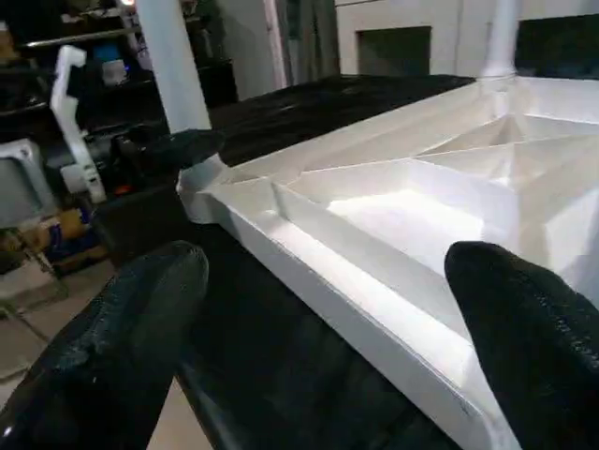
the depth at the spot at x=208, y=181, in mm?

365 mm

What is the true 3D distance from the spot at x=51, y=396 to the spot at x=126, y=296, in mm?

21 mm

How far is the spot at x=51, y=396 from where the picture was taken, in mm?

53 mm

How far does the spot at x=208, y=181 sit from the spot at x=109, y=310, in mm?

309 mm

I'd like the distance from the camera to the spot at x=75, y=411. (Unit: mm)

55 mm

